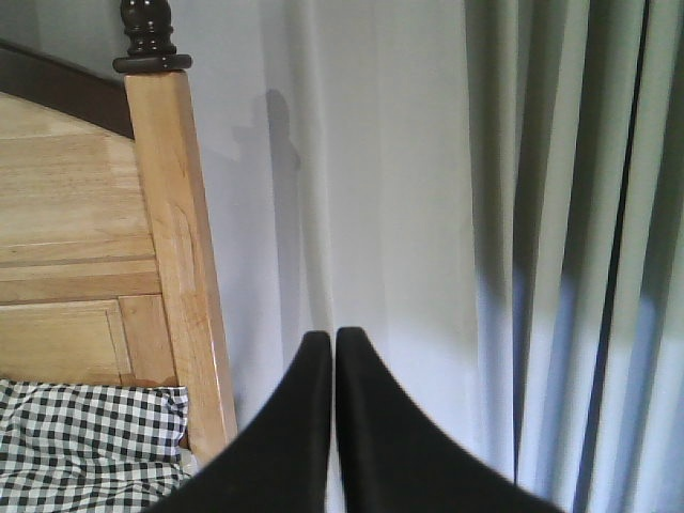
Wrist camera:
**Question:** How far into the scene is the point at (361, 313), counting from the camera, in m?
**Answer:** 0.830

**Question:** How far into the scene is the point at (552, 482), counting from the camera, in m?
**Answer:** 1.103

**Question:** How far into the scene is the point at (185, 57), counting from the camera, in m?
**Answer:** 0.675

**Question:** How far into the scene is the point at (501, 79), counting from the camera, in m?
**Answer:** 0.818

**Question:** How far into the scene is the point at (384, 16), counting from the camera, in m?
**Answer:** 0.752

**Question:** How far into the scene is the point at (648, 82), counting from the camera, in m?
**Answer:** 0.816

